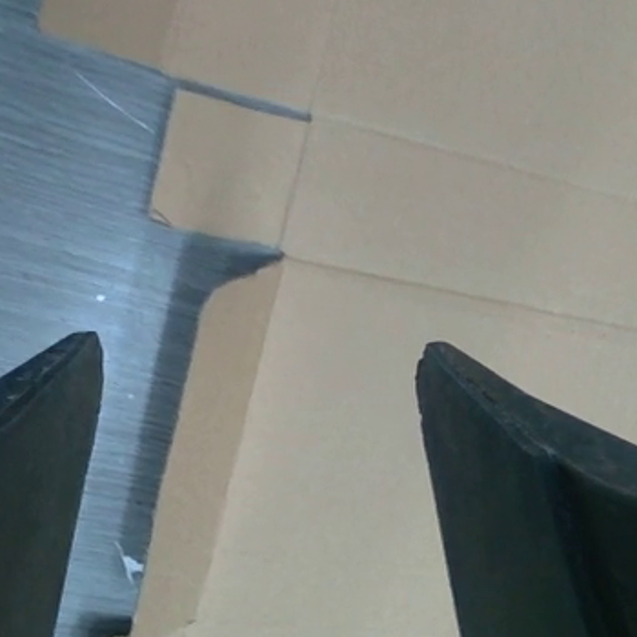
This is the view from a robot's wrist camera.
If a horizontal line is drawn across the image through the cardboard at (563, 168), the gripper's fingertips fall below it.
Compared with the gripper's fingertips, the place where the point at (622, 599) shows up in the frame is lower.
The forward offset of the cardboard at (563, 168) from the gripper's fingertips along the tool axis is 0.162 meters.
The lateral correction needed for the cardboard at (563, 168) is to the right.
